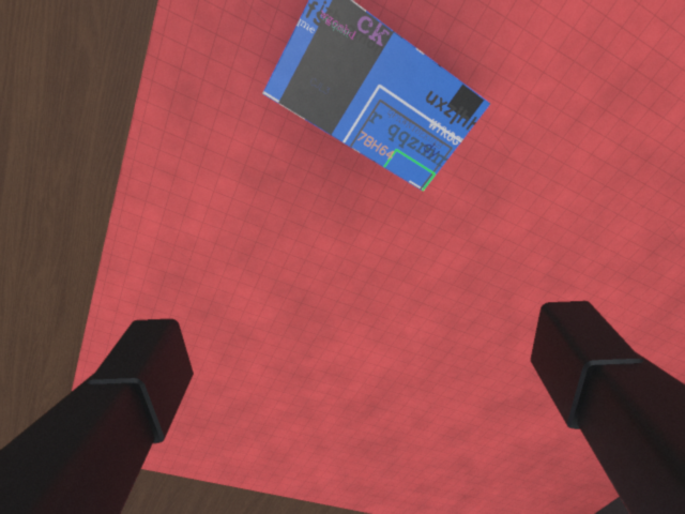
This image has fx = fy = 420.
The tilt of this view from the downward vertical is 32 degrees.
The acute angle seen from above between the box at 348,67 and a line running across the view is 32 degrees.
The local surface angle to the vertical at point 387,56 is 90 degrees.
